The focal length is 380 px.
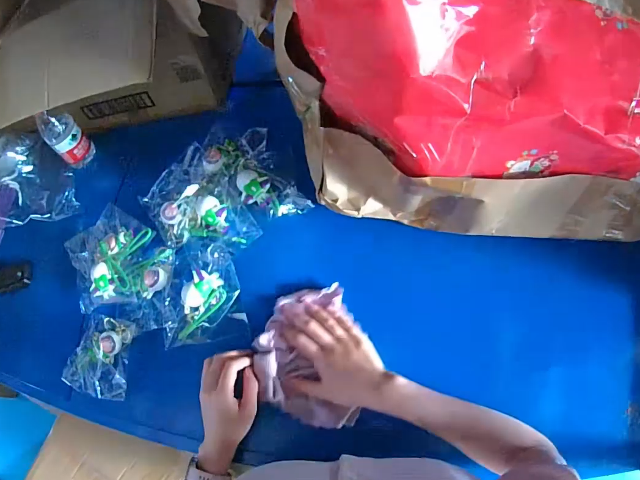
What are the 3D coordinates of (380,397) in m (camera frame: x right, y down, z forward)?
(0.068, 0.173, 0.388)

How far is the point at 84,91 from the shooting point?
1.283ft

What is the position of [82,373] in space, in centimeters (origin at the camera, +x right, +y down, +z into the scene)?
(-34.2, 18.2, 43.5)

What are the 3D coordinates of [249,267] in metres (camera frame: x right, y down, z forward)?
(-0.095, 0.036, 0.497)

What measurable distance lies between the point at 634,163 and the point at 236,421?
1.792 ft

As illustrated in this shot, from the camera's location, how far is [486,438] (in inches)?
13.66

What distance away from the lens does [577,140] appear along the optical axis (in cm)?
30.1

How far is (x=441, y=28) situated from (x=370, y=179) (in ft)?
0.722

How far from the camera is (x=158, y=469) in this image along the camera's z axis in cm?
68.5

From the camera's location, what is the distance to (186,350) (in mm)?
466

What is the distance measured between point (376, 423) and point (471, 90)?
37.4 cm

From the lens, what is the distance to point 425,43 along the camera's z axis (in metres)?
0.248

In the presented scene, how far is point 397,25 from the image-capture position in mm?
236

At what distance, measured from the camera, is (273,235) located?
1.668 feet

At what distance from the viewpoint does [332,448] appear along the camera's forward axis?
1.296ft
